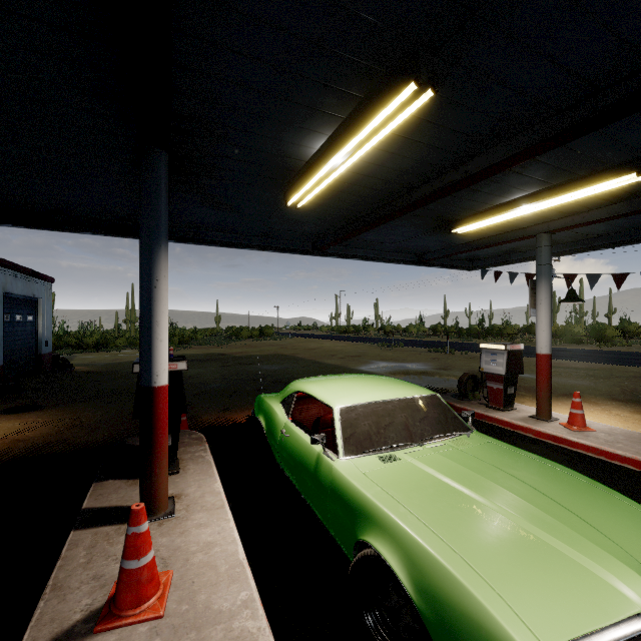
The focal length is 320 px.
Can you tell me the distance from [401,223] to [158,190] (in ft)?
15.8

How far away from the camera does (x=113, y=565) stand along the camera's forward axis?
8.90 feet

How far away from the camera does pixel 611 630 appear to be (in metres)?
1.51

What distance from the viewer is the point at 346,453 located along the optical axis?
298cm

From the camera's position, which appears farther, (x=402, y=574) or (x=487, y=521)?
(x=487, y=521)

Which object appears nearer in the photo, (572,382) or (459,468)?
(459,468)

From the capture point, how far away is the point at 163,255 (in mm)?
3422

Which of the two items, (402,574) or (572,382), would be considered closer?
(402,574)

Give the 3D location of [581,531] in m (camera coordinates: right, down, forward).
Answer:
(1.64, 1.32, 2.01)

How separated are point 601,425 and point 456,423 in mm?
4925

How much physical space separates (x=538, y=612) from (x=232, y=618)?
1.92m

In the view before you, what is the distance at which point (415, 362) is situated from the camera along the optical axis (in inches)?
679

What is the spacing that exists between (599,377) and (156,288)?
1470 centimetres

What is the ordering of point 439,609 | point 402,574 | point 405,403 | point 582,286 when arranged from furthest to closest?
point 582,286, point 405,403, point 402,574, point 439,609

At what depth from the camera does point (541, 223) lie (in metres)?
6.68

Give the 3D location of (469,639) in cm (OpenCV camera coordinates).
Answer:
(73, 157, 158)

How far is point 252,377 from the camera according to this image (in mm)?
13188

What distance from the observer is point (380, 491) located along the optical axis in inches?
95.8

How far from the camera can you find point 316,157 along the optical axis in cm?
399

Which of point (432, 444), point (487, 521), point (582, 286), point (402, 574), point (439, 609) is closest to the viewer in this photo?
point (439, 609)

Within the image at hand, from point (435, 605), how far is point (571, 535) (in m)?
0.98

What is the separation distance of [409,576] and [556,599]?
73cm

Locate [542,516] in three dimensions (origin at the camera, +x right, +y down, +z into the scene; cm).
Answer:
(147, 130, 213)
